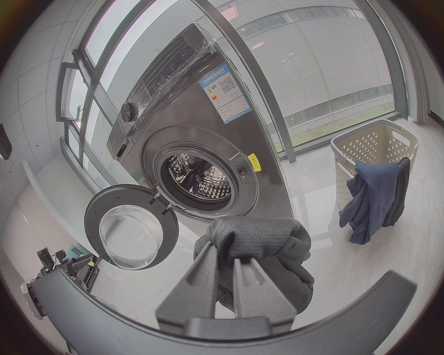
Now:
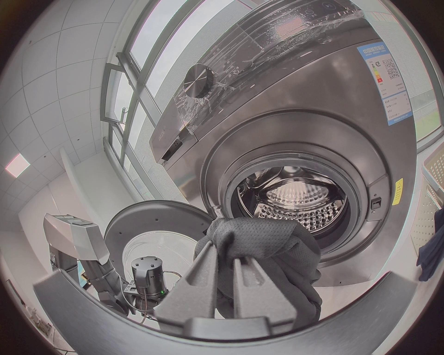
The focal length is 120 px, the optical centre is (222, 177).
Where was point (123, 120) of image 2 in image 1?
[78, 118]
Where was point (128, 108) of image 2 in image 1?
[83, 106]
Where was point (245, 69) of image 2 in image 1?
[146, 108]
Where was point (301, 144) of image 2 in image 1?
[182, 142]
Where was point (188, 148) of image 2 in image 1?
[130, 148]
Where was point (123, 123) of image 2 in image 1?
[78, 120]
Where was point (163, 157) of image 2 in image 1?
[117, 155]
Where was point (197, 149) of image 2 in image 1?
[135, 149]
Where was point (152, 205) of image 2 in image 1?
[113, 188]
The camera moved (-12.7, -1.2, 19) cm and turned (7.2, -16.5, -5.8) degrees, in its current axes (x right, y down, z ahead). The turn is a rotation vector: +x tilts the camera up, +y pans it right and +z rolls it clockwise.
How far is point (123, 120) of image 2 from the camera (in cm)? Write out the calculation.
Same point in image 1: (78, 118)
Lens distortion: too large to triangulate
Depth ≈ 178.9 cm
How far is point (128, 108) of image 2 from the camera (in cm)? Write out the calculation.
Same point in image 1: (83, 106)
Lens distortion: too large to triangulate
Depth ≈ 155.1 cm
